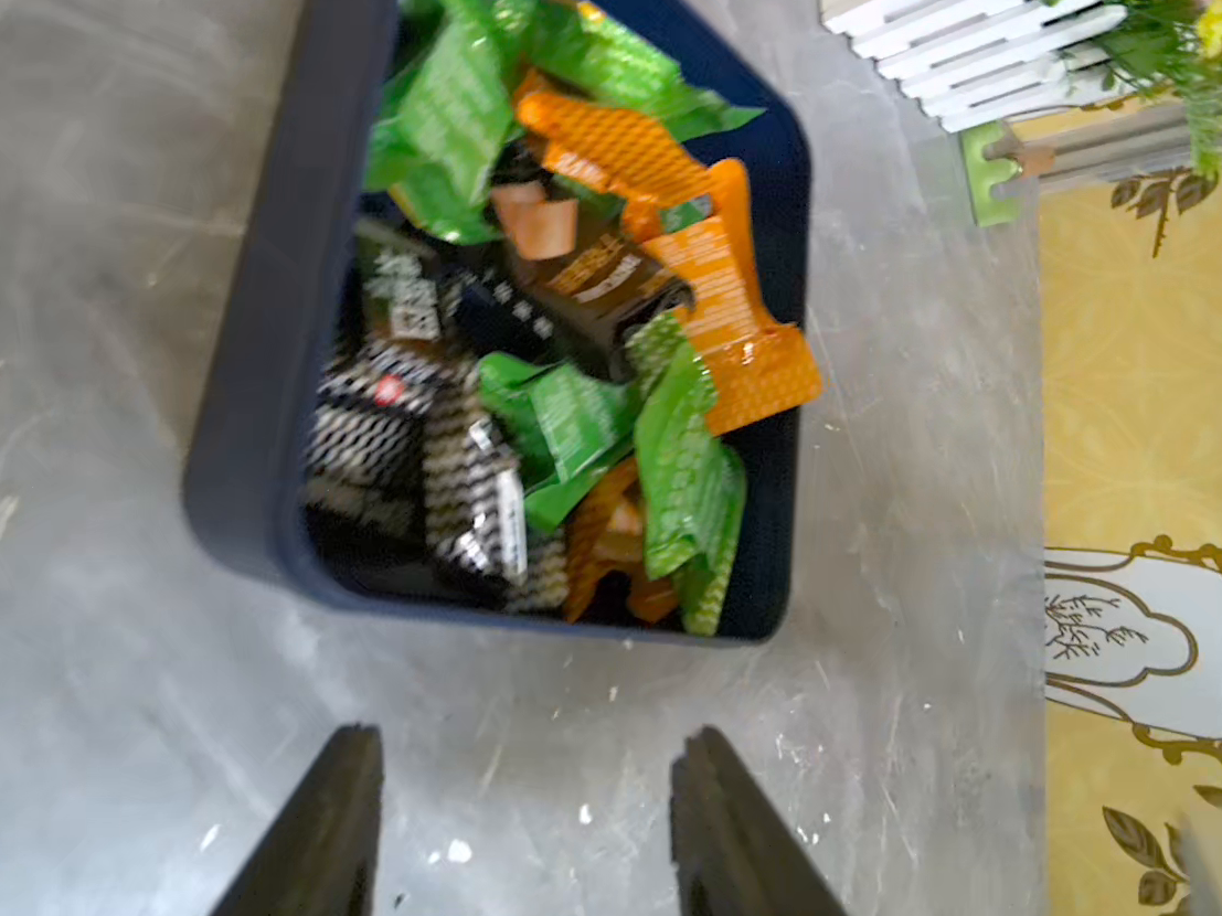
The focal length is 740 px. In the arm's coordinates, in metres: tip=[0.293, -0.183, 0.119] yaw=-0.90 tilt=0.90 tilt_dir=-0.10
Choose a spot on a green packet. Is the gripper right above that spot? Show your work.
Green packet: at (690, 468)
Spot straight below the gripper: (202, 619)
Gap right in the image ≈ 0.134 m
Gap up in the image ≈ 0.034 m
Image right, in the arm's axes = (cos(yaw), sin(yaw)) = (cos(-0.90), sin(-0.90)) = (0.622, -0.783)
Image up, in the arm's axes = (-sin(yaw), cos(yaw)) = (0.783, 0.622)
Move = gap right × image right + gap up × image up = 0.134 × (0.622, -0.783) + 0.034 × (0.783, 0.622) = (0.110, -0.084) m
New position = tip + move = (0.293, -0.183) + (0.110, -0.084) = (0.403, -0.267) m
Length of the move = √(0.110² + (-0.084)²) = 0.138 m
Lined up (within 0.02 m)? 0.138 ≥ 0.02, so no
